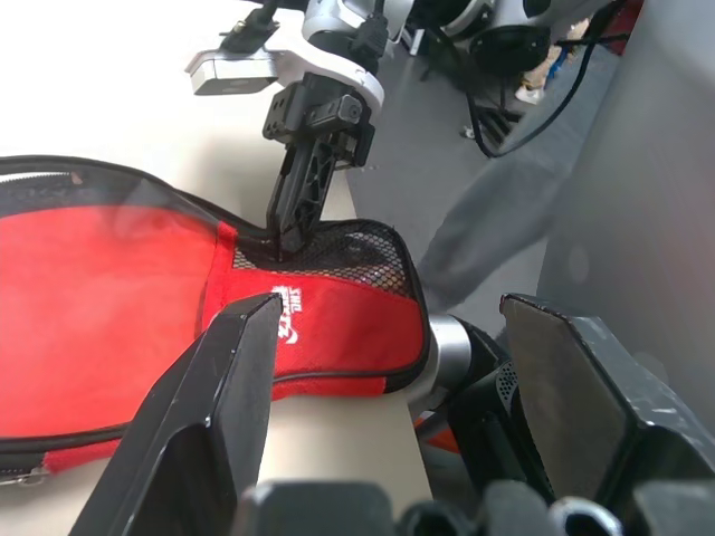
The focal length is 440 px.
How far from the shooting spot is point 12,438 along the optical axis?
164mm

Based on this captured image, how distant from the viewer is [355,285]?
25.3 cm

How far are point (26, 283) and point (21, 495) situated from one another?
10.0 centimetres

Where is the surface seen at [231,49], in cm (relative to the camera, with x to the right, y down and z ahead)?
(-6.3, -11.2, 22.0)

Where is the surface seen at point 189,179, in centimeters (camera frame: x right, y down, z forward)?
(-12.3, -6.8, 32.1)

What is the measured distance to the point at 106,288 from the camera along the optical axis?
225 millimetres

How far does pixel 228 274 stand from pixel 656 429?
0.707 feet

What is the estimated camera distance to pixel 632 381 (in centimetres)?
6.6

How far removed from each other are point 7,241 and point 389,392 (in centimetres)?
21.6

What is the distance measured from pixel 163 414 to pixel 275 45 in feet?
0.693

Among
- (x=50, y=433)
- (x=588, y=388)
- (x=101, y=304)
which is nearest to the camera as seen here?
(x=588, y=388)

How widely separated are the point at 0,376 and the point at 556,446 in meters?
0.212

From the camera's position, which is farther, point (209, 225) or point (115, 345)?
point (209, 225)

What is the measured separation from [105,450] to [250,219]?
17.9cm

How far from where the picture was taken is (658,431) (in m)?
0.060

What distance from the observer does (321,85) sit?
0.239 metres

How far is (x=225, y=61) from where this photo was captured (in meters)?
0.218

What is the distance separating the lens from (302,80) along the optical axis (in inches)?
9.41

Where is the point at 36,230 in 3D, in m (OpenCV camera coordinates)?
(-0.176, -0.022, 0.238)

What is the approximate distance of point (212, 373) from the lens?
0.222 feet

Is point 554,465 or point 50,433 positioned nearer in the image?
point 554,465

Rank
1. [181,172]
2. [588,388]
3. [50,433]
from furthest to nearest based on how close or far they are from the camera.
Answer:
[181,172] > [50,433] > [588,388]
